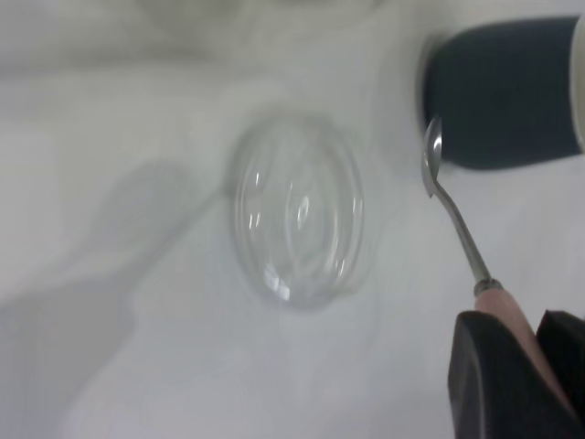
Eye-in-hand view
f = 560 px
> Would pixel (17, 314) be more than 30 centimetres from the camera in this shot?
No.
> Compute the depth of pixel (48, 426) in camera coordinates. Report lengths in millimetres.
177
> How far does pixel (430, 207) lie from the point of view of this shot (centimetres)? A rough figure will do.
38
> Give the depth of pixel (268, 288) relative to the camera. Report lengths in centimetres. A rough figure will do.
25
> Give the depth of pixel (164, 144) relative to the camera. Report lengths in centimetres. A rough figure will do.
21
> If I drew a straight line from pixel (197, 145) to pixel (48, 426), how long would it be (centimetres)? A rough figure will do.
11
